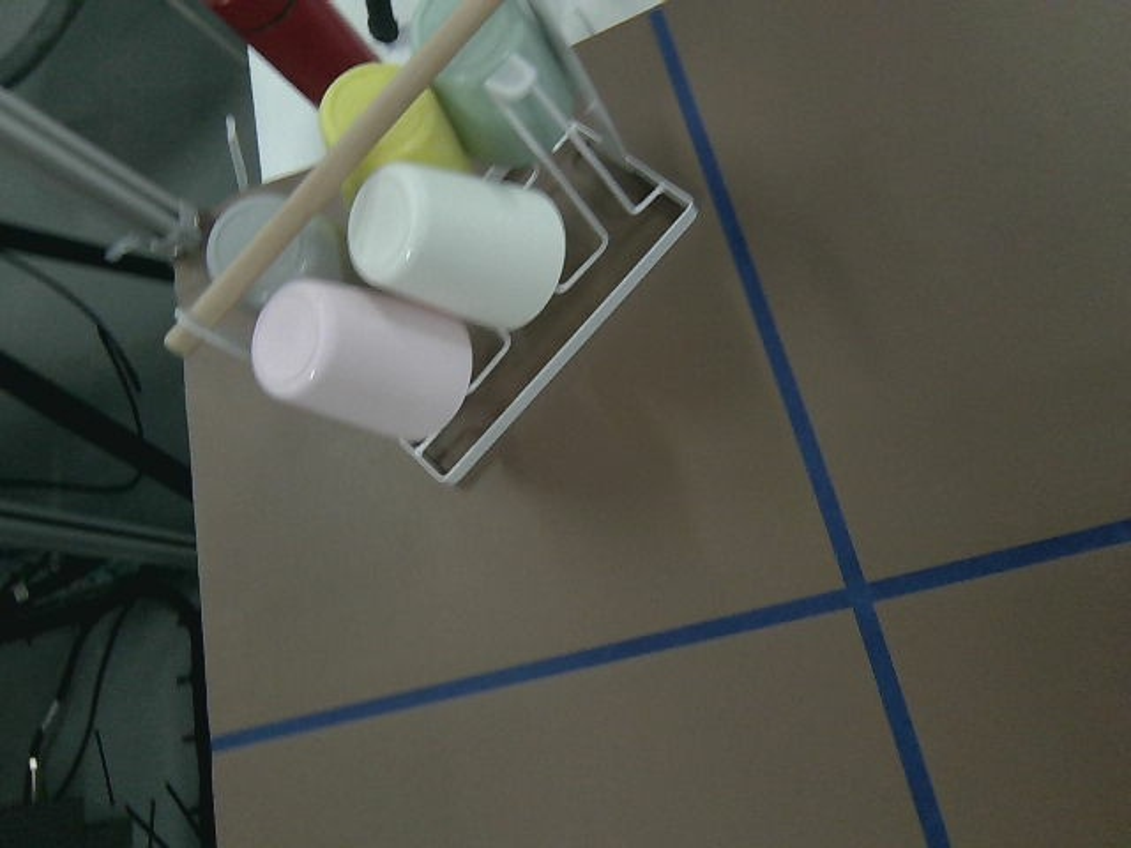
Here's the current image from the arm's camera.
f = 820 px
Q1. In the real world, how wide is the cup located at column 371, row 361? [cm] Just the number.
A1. 6.0

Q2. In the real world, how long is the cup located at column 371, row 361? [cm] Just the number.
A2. 10.0

